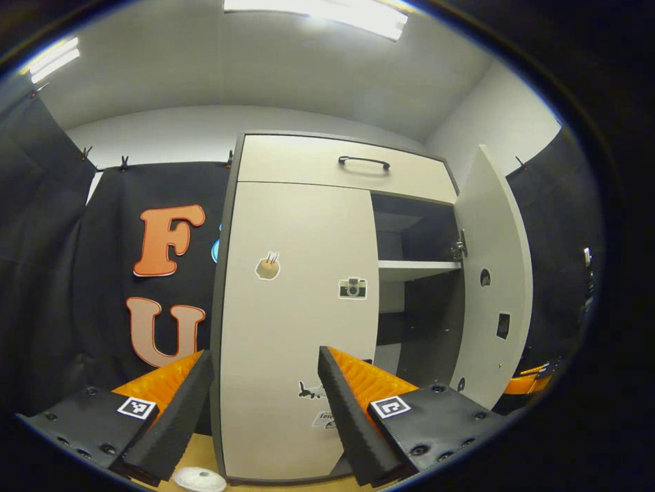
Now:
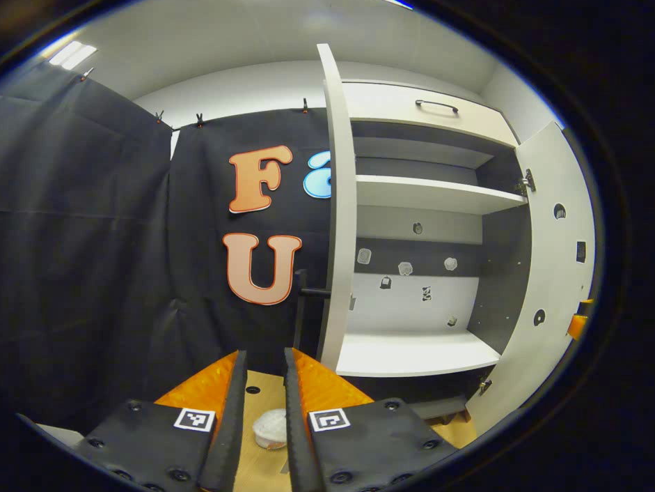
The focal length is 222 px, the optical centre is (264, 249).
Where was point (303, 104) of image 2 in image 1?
[228, 158]
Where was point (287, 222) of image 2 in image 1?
[191, 291]
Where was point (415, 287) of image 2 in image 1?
hidden
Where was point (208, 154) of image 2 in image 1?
[123, 204]
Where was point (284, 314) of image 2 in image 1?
hidden
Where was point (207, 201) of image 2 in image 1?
[114, 258]
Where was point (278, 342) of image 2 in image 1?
hidden
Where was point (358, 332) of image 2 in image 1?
hidden
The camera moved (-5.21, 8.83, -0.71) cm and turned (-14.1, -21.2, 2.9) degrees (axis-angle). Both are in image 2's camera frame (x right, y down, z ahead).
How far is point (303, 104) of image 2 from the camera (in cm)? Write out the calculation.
In image 1: (228, 158)
Lens distortion: too large to triangulate
Depth ≈ 81.7 cm
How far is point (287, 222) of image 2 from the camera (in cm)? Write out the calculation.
In image 1: (191, 291)
Lens distortion: too large to triangulate
Depth ≈ 83.6 cm
